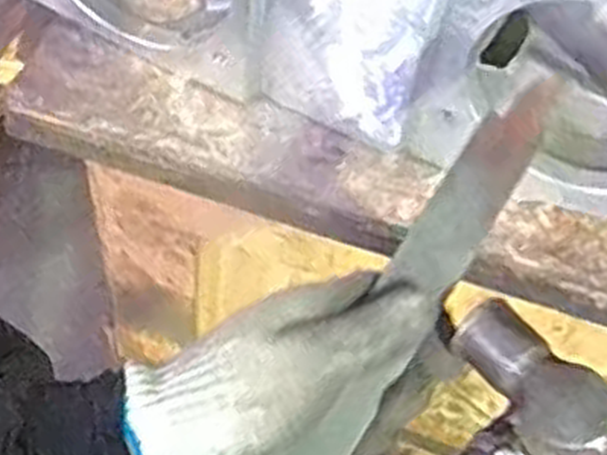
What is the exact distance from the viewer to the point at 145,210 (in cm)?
82.7

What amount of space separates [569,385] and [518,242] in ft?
0.791

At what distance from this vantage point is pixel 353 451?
1.262 ft

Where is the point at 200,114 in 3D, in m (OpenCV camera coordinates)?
(-0.070, -0.075, 0.640)

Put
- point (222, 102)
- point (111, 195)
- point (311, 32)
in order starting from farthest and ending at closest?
point (111, 195) → point (222, 102) → point (311, 32)

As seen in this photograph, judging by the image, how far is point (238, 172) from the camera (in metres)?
0.612

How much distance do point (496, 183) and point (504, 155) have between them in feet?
0.041

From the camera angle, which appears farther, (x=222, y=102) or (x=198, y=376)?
(x=222, y=102)

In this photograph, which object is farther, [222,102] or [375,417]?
[222,102]

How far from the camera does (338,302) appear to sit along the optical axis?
39.1cm

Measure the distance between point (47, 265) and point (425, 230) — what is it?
0.884 meters

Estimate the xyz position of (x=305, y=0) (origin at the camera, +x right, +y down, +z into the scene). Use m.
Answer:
(0.000, -0.130, 0.563)

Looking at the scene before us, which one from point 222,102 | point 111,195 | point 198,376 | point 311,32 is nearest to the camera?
point 198,376

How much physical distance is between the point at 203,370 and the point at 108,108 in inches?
12.48

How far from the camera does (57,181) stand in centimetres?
124.5

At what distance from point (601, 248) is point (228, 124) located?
0.243 m

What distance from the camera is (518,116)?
1.426ft

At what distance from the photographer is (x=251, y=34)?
59.8 centimetres

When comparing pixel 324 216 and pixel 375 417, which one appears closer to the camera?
pixel 375 417

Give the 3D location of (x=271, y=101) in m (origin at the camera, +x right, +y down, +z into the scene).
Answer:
(-0.022, -0.083, 0.641)

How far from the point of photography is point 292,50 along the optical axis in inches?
23.55

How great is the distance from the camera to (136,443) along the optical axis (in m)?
0.360

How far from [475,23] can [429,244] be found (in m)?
0.163
